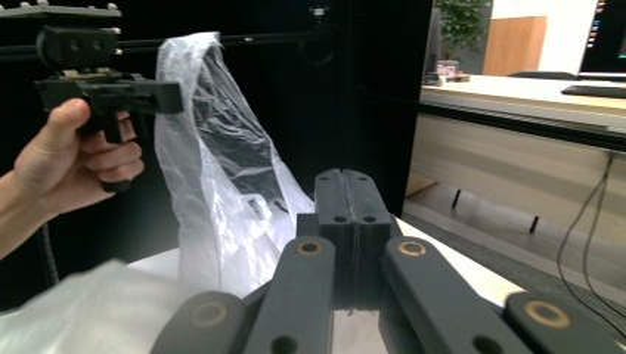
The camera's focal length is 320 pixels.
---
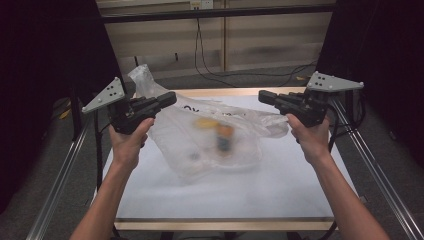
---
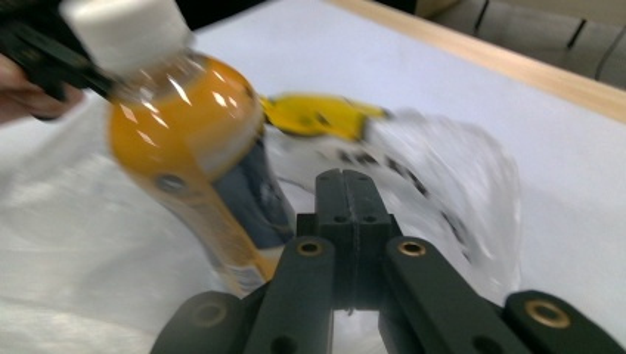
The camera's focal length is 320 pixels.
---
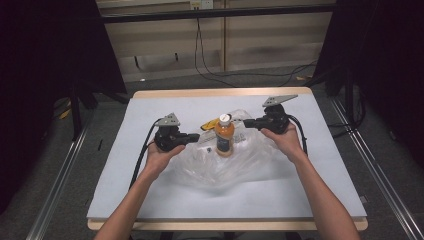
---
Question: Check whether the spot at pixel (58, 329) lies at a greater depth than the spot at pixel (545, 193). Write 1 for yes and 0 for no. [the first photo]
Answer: 0

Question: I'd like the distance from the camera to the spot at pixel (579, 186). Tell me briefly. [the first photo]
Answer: 1.24 m, roughly.

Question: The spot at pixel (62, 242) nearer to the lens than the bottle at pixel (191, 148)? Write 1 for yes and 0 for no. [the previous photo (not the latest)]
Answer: 0

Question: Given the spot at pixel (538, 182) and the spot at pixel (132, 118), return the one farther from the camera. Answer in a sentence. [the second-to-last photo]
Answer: The farther one is the spot at pixel (538, 182).

